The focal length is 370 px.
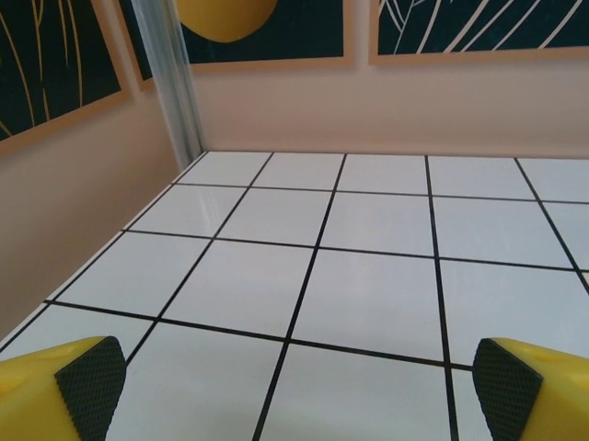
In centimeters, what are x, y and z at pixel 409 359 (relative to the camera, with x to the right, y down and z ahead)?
(7.2, 8.4, 22.1)

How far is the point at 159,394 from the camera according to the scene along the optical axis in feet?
0.712

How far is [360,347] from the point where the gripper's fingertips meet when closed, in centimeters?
15.1

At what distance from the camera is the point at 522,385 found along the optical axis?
0.242ft

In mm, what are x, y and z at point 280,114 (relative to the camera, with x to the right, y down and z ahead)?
(-18, -151, 507)

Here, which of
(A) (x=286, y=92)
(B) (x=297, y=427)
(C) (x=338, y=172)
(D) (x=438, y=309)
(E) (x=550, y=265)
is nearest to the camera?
(B) (x=297, y=427)

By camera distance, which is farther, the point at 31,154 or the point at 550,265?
the point at 31,154

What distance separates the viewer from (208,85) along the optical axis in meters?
0.510

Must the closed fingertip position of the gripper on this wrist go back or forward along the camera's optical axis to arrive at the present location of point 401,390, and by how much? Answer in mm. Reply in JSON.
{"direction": "forward", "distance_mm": 112}

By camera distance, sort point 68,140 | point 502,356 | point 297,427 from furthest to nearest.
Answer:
point 68,140 > point 297,427 > point 502,356

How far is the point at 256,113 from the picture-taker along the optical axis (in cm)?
51.5

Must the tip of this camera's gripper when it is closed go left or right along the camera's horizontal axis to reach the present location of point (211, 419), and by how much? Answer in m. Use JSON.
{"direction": "left", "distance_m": 0.047}

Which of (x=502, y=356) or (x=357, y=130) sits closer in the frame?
(x=502, y=356)

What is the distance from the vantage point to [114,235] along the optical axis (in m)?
0.367

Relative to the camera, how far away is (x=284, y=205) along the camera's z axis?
0.386m

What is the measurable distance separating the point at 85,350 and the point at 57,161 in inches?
12.89

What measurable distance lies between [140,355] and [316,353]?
0.117 metres

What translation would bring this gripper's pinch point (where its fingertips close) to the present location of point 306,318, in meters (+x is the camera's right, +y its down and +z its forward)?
(0.009, 0.033, 0.162)

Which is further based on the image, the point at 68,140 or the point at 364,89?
the point at 364,89

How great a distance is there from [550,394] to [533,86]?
0.459 m

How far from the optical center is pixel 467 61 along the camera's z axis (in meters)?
0.417

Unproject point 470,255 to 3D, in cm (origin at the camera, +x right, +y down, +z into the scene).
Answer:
(14.4, 2.7, 29.3)

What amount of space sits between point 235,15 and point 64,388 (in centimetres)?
48.1

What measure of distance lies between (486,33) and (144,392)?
1.551ft

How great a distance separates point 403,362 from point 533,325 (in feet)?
0.298

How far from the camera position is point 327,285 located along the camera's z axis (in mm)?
281

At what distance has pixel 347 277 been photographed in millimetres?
287
